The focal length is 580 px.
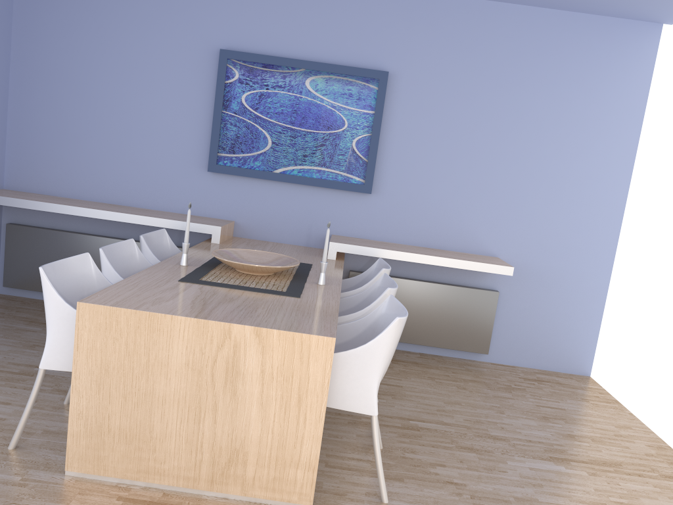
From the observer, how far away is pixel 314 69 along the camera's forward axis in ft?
14.1

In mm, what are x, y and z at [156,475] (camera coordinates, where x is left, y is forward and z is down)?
(717, 2326, 891)

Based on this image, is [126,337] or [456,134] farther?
[456,134]

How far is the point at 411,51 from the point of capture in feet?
14.2

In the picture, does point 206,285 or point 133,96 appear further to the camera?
point 133,96

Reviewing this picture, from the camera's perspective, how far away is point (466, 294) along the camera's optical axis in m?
4.48

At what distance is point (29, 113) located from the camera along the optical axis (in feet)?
14.6

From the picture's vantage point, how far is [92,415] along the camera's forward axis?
2.30 m

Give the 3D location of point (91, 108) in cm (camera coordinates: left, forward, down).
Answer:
(187, 444, -109)

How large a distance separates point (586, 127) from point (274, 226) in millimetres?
2468

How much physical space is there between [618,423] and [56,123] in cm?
452

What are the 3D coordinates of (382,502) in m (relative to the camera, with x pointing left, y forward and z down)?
(-0.19, 2.46, 1.05)

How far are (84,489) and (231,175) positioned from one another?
8.84 feet

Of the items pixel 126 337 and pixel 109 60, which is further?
pixel 109 60

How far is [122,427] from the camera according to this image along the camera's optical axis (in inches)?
90.6

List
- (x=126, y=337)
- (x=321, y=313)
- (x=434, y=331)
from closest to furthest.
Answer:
(x=126, y=337) → (x=321, y=313) → (x=434, y=331)

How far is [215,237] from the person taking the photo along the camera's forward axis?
4.09 meters

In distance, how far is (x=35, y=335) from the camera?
3.84m

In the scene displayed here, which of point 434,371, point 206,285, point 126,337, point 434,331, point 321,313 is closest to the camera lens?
point 126,337

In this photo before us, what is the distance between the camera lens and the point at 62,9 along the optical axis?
434 centimetres

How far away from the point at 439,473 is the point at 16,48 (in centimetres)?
421

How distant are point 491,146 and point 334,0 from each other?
5.19ft

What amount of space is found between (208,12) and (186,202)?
1.43 meters
